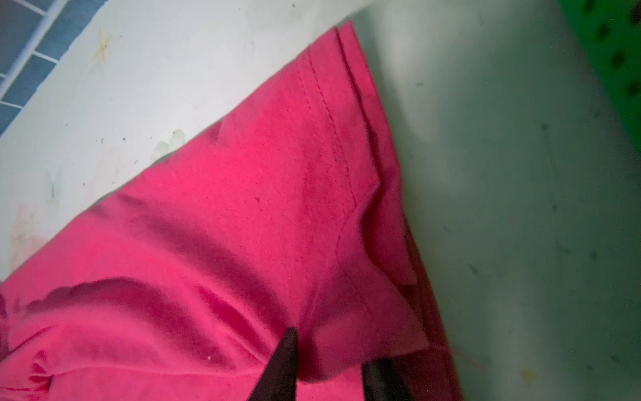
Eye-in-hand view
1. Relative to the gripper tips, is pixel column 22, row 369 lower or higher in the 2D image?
Pixel column 22, row 369 is lower in the 2D image.
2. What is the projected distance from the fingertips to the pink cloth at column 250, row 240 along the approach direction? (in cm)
Looks like 3.6 cm.
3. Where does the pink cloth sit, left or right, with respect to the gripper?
That's left.
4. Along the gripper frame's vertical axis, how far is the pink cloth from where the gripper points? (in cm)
Move 2.1 cm up.
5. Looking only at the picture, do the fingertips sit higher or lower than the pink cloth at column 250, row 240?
In the picture, the fingertips appear lower than the pink cloth at column 250, row 240.
